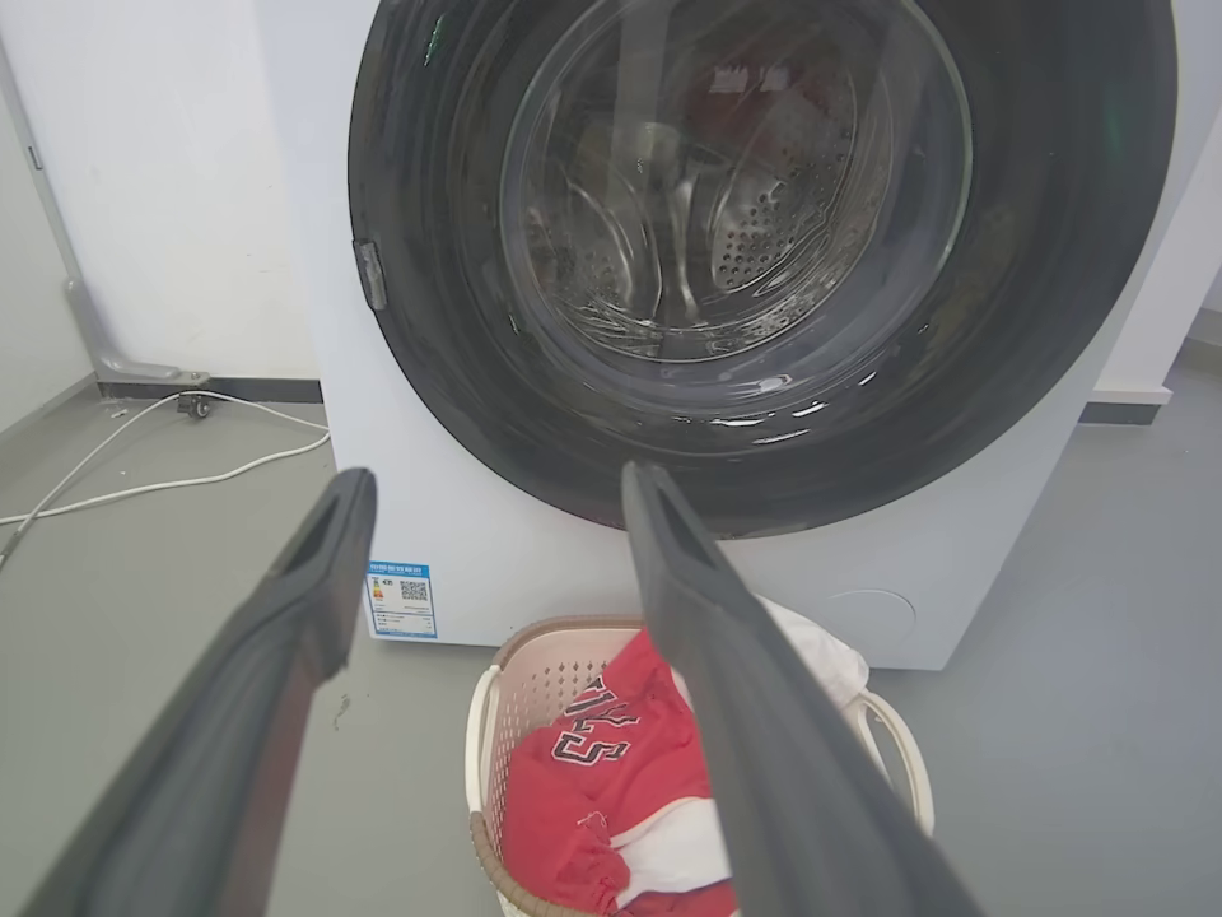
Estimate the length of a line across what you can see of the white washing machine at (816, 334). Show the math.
Physical size ~ 59.7 cm
Edges: (315, 334), (1115, 334)
Size in pixels = 1115 - 315 = 800 px
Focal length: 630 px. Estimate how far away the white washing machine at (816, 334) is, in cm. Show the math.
Distance from the camera = focal length * physical size / size in pixels = 630 * 59.7 / 800 = 47.0 cm
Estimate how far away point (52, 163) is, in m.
1.025
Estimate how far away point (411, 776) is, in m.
0.588
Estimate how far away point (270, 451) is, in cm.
109.6
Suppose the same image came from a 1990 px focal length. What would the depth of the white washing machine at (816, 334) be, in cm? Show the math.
Distance from the camera = focal length * physical size / size in pixels = 1990 * 59.7 / 800 = 148.5 cm
